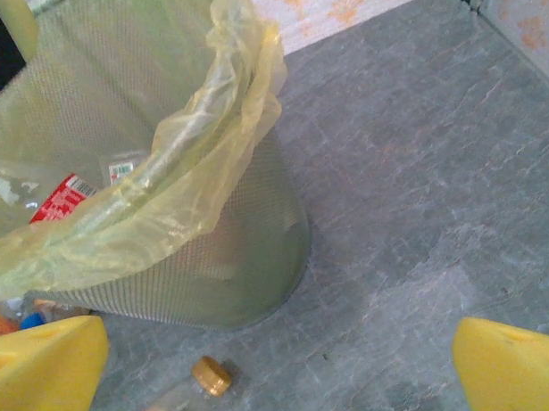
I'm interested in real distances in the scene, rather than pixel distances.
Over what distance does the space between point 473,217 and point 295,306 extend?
216mm

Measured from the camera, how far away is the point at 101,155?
377 millimetres

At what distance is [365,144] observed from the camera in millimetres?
459

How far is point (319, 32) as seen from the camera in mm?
576

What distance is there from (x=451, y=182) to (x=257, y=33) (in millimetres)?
308

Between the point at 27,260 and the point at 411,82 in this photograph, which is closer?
the point at 27,260

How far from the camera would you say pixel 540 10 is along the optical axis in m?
0.46

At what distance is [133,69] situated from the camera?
0.34 m

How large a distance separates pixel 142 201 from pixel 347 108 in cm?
40.6

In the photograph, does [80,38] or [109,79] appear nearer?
[80,38]

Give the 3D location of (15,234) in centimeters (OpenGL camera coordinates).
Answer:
(-12.5, -1.4, -16.9)

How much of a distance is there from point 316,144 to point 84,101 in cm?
28.4

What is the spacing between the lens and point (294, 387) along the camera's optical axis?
13.82 inches

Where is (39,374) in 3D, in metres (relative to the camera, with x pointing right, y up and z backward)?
(-0.047, -0.034, -0.070)

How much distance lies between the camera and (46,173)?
0.27 metres

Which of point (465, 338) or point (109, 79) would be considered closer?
point (465, 338)

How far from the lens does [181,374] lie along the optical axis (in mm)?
394

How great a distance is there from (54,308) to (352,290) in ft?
1.19

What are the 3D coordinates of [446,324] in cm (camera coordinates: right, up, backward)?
(16.6, -11.5, -33.4)

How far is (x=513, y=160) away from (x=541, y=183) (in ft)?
0.12

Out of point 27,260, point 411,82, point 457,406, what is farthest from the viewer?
point 411,82

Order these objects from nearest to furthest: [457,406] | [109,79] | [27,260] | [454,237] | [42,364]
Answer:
[42,364] → [27,260] → [457,406] → [109,79] → [454,237]

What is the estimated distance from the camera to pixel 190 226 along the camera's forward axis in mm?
158
